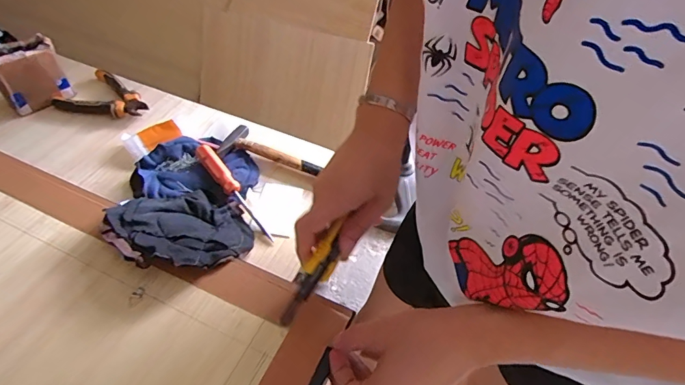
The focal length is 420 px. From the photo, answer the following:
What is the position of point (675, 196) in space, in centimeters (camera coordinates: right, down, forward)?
(14.4, 0.2, 18.3)

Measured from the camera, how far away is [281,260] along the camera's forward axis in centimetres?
50.9

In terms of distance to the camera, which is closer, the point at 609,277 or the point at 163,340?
the point at 609,277

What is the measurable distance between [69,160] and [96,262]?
0.771 feet

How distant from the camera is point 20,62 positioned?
2.021 ft

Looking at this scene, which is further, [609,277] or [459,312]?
[459,312]

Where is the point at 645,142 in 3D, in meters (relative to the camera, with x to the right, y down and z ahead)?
(0.128, -0.021, 0.178)

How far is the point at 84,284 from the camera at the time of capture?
0.424 m

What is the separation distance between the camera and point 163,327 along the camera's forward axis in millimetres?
399

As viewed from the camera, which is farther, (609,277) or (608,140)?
(609,277)

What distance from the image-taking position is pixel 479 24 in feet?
0.867

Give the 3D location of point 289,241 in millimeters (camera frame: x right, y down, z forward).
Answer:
(-66, 61, 528)

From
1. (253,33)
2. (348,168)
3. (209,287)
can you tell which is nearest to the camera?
(348,168)

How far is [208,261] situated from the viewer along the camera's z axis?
43.7 centimetres

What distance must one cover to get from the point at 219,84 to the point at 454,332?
1041 millimetres

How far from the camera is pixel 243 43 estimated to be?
1129 mm

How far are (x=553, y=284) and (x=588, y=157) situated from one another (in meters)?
0.087

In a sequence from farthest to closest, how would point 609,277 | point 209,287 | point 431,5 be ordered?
1. point 209,287
2. point 431,5
3. point 609,277

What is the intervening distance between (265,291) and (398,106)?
227mm

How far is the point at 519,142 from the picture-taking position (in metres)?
0.225

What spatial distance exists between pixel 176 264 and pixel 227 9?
0.899 metres

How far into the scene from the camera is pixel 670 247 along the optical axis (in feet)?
0.629

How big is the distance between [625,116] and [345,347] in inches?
11.37
